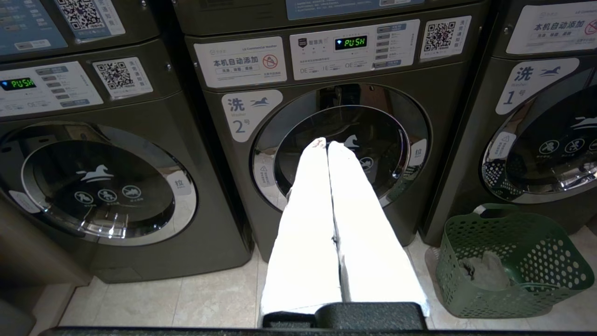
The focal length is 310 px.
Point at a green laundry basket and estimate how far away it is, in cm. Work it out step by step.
Pixel: (513, 261)
Opposite edges: (514, 205), (514, 318)
Apparent size = 318 − 205 = 113 px
Physical size ≈ 41.1 cm
Depth = focal length × physical size / apparent size = 310 × 41.1 / 113 = 112.8 cm
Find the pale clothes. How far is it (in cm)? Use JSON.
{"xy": [484, 273], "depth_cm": 114.5}
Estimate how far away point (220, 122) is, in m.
0.813
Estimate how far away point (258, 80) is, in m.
0.726
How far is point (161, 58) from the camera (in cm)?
69.9
